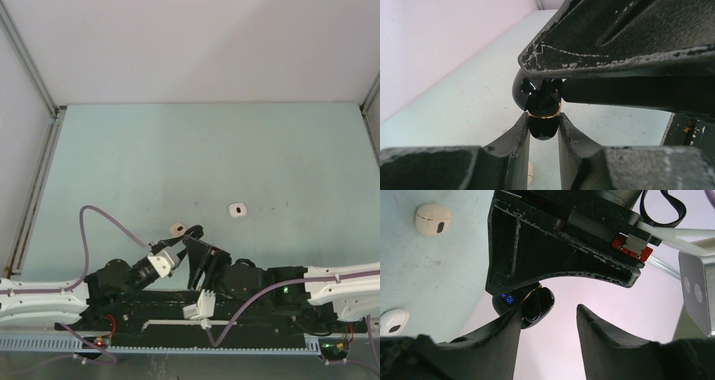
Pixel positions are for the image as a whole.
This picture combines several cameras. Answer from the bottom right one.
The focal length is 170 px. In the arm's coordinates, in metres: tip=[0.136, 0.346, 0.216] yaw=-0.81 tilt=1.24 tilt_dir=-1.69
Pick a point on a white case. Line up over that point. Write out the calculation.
White case: at (391, 322)
Spot straight below the gripper: (534, 298)
Gap right in the image ≈ -0.166 m
Gap up in the image ≈ -0.109 m
Image right, in the arm's axes = (cos(yaw), sin(yaw)) = (cos(-0.81), sin(-0.81)) = (0.689, -0.724)
Image up, in the arm's axes = (-sin(yaw), cos(yaw)) = (0.724, 0.689)
Move = gap right × image right + gap up × image up = -0.166 × (0.689, -0.724) + (-0.109) × (0.724, 0.689) = (-0.193, 0.045) m
New position = tip + move = (0.136, 0.346) + (-0.193, 0.045) = (-0.057, 0.391) m
Distance to move = √((-0.193)² + 0.045²) = 0.198 m
Lined up before the move (within 0.02 m)? 0.198 ≥ 0.02, so no
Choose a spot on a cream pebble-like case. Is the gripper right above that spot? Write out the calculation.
Cream pebble-like case: at (432, 218)
Spot straight below the gripper: (534, 298)
Gap right in the image ≈ 0.012 m (as if seen from straight overhead; perspective puts the point's pixel left of the landing spot)
Gap up in the image ≈ -0.096 m (as if seen from straight overhead; perspective puts the point's pixel above the landing spot)
Image right, in the arm's axes = (cos(yaw), sin(yaw)) = (cos(-0.81), sin(-0.81)) = (0.689, -0.724)
Image up, in the arm's axes = (-sin(yaw), cos(yaw)) = (0.724, 0.689)
Move = gap right × image right + gap up × image up = 0.012 × (0.689, -0.724) + (-0.096) × (0.724, 0.689) = (-0.061, -0.075) m
New position = tip + move = (0.136, 0.346) + (-0.061, -0.075) = (0.075, 0.271) m
Distance to move = √((-0.061)² + (-0.075)²) = 0.097 m
Lined up (within 0.02 m)? 0.097 ≥ 0.02, so no
